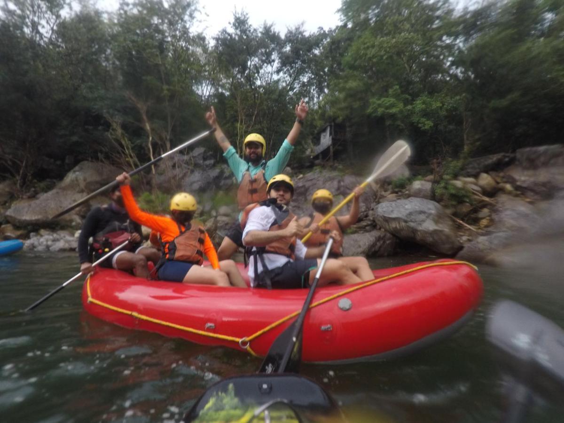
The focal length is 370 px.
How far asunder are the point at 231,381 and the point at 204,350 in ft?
4.32

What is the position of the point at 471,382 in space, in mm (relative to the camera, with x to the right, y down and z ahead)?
(1279, 1153, 2484)

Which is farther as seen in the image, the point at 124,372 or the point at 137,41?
the point at 137,41

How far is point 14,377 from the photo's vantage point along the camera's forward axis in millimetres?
2500

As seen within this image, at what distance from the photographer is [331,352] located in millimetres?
2654

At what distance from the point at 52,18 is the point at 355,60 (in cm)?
1497

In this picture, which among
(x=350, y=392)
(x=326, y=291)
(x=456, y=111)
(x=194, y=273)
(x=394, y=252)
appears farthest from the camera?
(x=456, y=111)

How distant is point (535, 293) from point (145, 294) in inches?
191

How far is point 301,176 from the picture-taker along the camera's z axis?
16062 millimetres

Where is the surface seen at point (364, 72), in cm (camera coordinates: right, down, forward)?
(311, -524, 1389)

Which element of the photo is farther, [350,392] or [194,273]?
[194,273]

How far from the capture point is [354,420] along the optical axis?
200cm

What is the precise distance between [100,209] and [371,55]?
1181cm

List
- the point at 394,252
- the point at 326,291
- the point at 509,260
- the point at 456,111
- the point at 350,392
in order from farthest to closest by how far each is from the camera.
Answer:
the point at 456,111 → the point at 394,252 → the point at 509,260 → the point at 326,291 → the point at 350,392

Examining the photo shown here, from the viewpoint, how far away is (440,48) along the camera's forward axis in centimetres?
1280

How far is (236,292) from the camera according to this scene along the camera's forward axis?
3.05 metres

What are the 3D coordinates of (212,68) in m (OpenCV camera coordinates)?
(-2.81, -5.80, 14.91)

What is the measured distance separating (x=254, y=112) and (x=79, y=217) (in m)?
7.96

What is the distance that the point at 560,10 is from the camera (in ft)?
32.1

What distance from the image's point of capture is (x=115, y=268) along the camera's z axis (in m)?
4.20

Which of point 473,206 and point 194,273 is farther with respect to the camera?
point 473,206

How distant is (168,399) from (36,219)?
1304 cm

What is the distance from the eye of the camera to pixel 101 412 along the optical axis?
6.90ft
